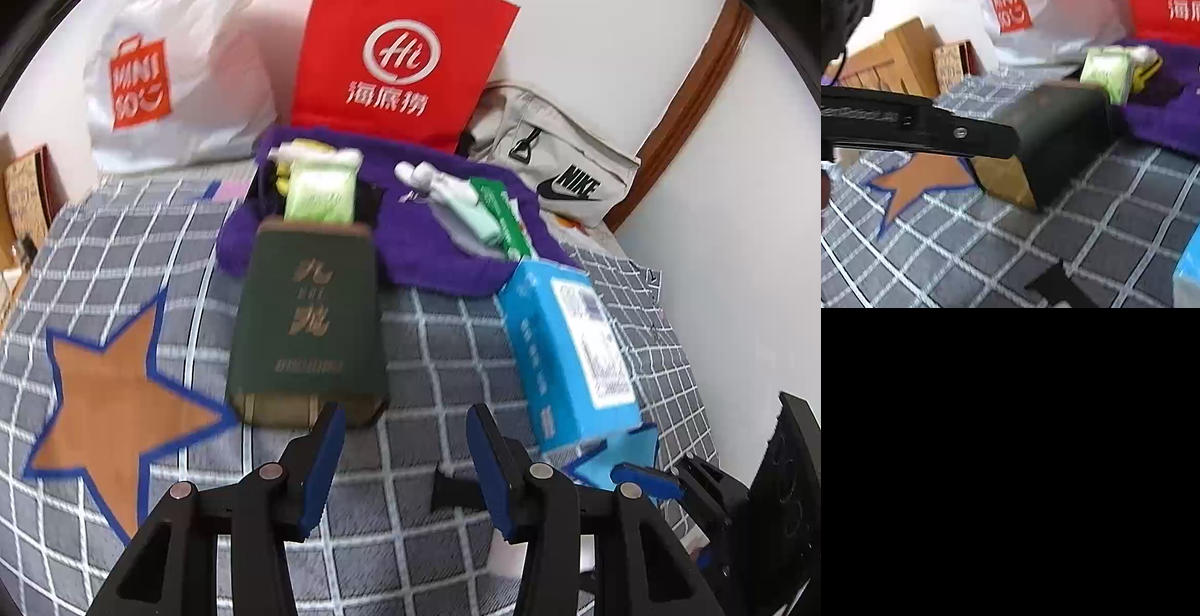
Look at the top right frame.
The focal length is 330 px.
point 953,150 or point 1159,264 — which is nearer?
point 953,150

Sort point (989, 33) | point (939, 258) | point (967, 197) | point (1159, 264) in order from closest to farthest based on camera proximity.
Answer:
1. point (1159, 264)
2. point (939, 258)
3. point (967, 197)
4. point (989, 33)

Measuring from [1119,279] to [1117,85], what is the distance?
21.2 cm

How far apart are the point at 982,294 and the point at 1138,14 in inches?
17.52

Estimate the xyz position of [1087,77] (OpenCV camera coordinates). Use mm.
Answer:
(82, -88, 350)

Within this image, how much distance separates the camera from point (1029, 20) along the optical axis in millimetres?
482

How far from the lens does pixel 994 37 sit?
0.584 m

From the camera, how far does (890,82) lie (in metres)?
1.238

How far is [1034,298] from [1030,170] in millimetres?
92

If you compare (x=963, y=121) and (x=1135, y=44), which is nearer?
(x=963, y=121)

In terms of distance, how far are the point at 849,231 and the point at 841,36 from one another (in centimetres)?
24.3

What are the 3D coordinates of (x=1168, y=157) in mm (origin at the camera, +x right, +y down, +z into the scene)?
(138, -2, 265)

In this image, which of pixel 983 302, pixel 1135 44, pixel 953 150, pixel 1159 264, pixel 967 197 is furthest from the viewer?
pixel 1135 44

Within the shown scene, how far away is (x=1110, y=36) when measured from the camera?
485 millimetres

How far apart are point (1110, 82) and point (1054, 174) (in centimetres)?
13.5

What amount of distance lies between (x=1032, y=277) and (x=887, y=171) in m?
0.286

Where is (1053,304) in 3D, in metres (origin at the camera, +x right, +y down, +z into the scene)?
(0.025, 0.093, 0.186)

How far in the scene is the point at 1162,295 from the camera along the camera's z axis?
0.537ft

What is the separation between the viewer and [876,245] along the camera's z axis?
30.2 centimetres

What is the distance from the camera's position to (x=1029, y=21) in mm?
482

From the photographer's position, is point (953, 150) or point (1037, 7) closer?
point (953, 150)

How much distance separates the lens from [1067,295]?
7.40 inches

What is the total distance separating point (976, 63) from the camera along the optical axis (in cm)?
95.6
